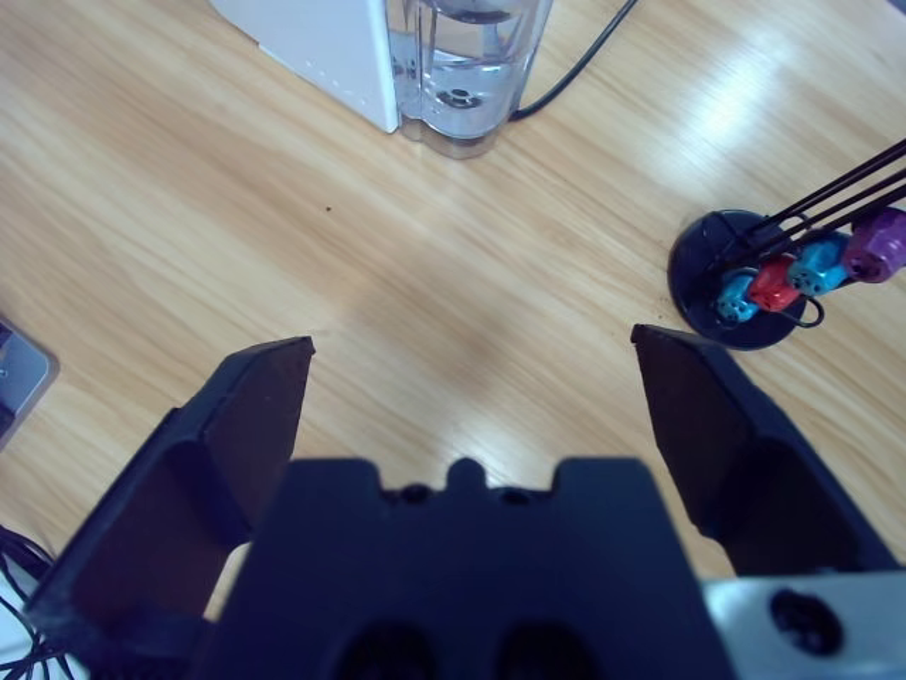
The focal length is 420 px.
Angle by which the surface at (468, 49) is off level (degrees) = 86°
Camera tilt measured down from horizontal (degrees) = 80°
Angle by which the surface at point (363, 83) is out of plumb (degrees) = 0°
